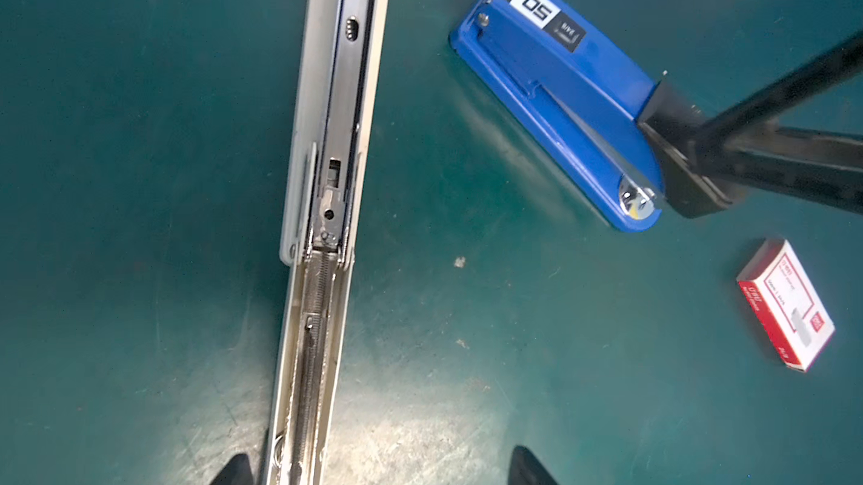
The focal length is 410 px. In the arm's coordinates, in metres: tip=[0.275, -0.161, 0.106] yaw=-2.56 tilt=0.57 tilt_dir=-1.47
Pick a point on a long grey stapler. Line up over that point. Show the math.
Long grey stapler: at (339, 86)
Where the gripper would land: (319, 376)
Offset right in the picture ≈ 0.007 m
Offset up in the picture ≈ 0.110 m
Picture right, in the arm's axes = (cos(yaw), sin(yaw)) = (cos(-2.56), sin(-2.56)) = (-0.836, -0.549)
Picture up, in the arm's axes = (-sin(yaw), cos(yaw)) = (0.549, -0.836)
Move = offset right × picture right + offset up × picture up = 0.007 × (-0.836, -0.549) + 0.110 × (0.549, -0.836) = (0.055, -0.096) m
Goal = tip + move = (0.275, -0.161) + (0.055, -0.096) = (0.330, -0.257) m
Length of the move = √(0.055² + (-0.096)²) = 0.111 m
Lined up to begin with (within 0.02 m)? 0.111 ≥ 0.02, so no
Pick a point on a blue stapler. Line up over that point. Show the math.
Blue stapler: at (559, 83)
Where the gripper would land: (319, 376)
Offset right in the picture ≈ 0.108 m
Offset up in the picture ≈ 0.119 m
Picture right, in the arm's axes = (cos(yaw), sin(yaw)) = (cos(-2.56), sin(-2.56)) = (-0.836, -0.549)
Picture up, in the arm's axes = (-sin(yaw), cos(yaw)) = (0.549, -0.836)
Move = offset right × picture right + offset up × picture up = 0.108 × (-0.836, -0.549) + 0.119 × (0.549, -0.836) = (-0.025, -0.159) m
Goal = tip + move = (0.275, -0.161) + (-0.025, -0.159) = (0.250, -0.320) m
Length of the move = √((-0.025)² + (-0.159)²) = 0.161 m
Lined up to begin with (within 0.02 m)? 0.161 ≥ 0.02, so no
